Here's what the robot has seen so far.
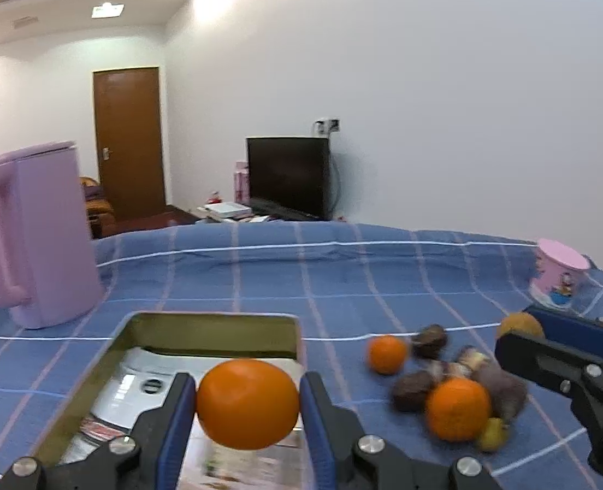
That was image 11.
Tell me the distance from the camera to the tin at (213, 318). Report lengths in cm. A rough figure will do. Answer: 27
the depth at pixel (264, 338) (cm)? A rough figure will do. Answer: 27
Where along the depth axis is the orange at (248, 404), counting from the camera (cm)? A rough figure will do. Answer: 10
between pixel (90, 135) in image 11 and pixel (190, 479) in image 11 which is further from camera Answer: pixel (90, 135) in image 11
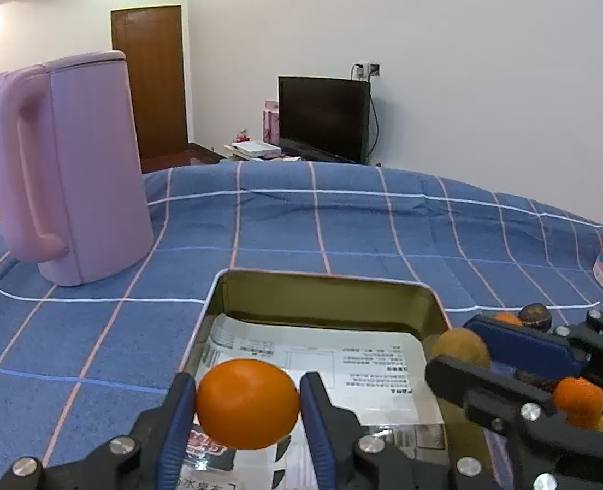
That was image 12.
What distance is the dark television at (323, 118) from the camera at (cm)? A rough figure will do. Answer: 178
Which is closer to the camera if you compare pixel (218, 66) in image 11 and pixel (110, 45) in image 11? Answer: pixel (218, 66) in image 11
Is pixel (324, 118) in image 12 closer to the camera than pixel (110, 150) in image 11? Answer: yep
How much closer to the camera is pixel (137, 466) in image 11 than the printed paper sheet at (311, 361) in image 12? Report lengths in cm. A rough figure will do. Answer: 15
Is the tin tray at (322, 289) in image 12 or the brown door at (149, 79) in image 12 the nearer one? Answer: tin tray
